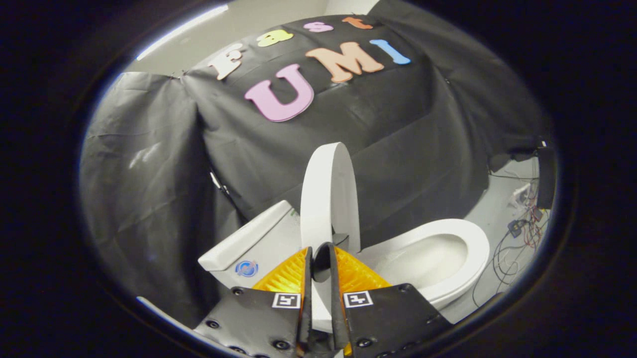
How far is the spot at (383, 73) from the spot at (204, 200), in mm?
1087 mm or so.
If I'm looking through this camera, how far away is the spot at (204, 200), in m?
That's 0.526 m.
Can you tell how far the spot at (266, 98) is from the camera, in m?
Looks like 0.621 m.
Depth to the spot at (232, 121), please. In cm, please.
Roughly 64.6 cm.
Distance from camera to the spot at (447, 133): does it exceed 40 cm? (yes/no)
yes
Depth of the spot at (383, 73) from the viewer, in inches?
About 24.0 in.
